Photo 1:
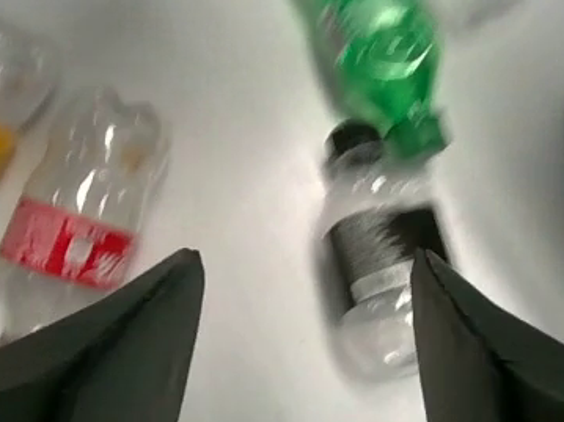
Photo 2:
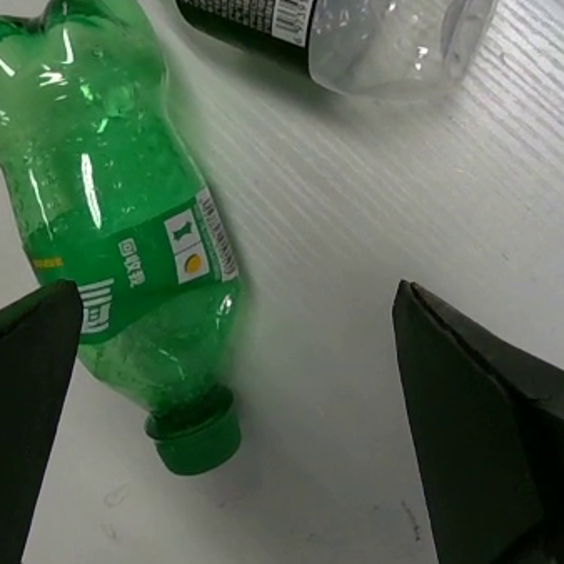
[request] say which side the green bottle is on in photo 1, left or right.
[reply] right
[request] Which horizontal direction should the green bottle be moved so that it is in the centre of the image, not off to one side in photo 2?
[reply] right
